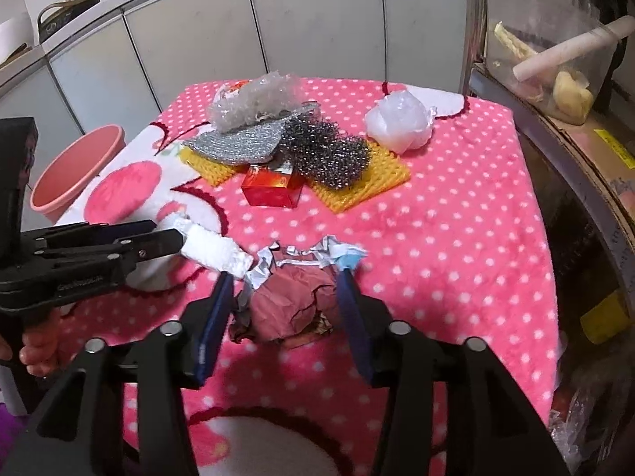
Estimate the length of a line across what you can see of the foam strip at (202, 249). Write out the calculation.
Real span: about 2.7 cm
Edges: (196, 262), (212, 230)
Apparent span = sqrt((212 - 196)^2 + (262 - 230)^2) = 36 px
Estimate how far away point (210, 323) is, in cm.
8.2
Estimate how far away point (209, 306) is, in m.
0.091
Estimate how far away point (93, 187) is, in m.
0.288
